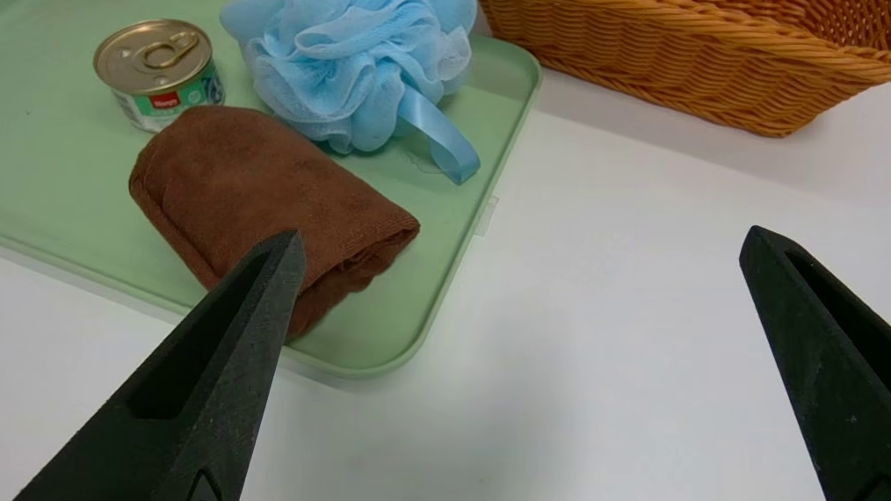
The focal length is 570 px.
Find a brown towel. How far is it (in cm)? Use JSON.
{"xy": [234, 181], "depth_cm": 26.0}
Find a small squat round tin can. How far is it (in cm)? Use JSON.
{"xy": [152, 62], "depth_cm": 33.2}
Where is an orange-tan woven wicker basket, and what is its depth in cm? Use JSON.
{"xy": [745, 36], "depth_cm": 30.6}
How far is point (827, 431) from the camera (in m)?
0.087
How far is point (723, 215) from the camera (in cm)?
34.6
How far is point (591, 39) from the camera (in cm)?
36.2
